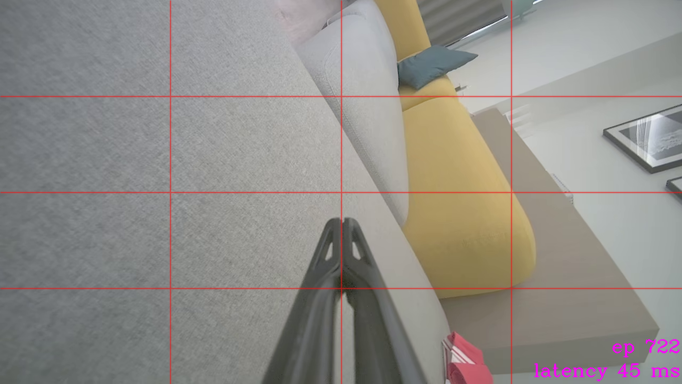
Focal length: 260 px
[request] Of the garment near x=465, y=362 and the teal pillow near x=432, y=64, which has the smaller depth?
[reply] the garment
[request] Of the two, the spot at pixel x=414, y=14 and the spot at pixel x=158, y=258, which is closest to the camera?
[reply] the spot at pixel x=158, y=258
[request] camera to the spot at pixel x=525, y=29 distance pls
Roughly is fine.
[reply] ~8 ft
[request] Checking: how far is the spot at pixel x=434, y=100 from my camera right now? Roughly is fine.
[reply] ~5 ft
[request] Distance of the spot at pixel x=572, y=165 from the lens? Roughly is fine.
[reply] ~5 ft
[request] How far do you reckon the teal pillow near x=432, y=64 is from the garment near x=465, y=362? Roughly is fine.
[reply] ~6 ft
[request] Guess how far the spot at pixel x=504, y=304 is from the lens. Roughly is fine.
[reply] ~3 ft
